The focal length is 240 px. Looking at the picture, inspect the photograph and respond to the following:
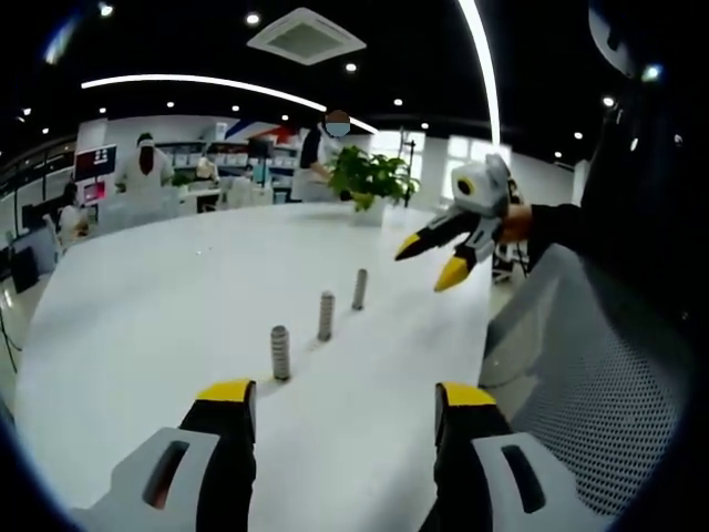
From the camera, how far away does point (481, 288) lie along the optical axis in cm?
46.7

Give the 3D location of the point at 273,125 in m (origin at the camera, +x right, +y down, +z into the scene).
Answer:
(-1.715, -3.194, 4.123)

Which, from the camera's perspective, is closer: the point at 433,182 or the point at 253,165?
the point at 253,165

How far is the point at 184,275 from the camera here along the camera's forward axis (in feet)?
1.19

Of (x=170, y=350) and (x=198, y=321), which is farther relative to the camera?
(x=198, y=321)

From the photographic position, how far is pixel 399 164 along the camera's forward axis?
0.83 m

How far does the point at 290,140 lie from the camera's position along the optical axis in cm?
451.3

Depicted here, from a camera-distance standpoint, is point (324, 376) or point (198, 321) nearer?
point (324, 376)

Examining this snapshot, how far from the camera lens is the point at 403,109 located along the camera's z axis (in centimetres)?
365.5

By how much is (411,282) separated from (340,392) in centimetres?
30.4

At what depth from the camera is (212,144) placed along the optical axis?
339.5 centimetres

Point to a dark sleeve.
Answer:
(554, 222)

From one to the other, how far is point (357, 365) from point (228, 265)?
0.34m

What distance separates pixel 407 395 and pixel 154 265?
532 mm

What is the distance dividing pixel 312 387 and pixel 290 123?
5.58m

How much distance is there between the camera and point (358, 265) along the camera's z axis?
0.51m

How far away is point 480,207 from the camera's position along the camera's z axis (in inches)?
10.78

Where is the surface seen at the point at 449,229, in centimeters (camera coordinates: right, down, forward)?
(13.7, -6.3, 31.0)
